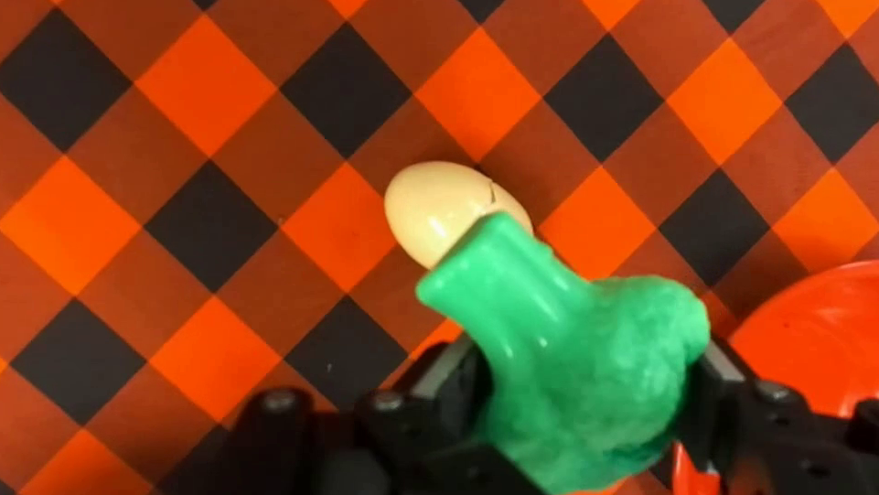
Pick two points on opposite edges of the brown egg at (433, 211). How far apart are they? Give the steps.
Actual size ≈ 4.7 cm
Edge pixels: (391, 227), (501, 187)
Apparent size = √((501 − 391)² + (227 − 187)²) = 117 px
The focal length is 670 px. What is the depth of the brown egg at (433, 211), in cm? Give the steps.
Distance = focal length × actual size / apparent size = 670 × 4.7 / 117 = 26.9 cm
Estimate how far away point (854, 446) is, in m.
0.120
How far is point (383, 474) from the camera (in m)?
0.111
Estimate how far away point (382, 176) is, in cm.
29.4
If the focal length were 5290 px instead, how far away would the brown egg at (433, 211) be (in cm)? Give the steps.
Distance = focal length × actual size / apparent size = 5290 × 4.7 / 117 = 212.5 cm
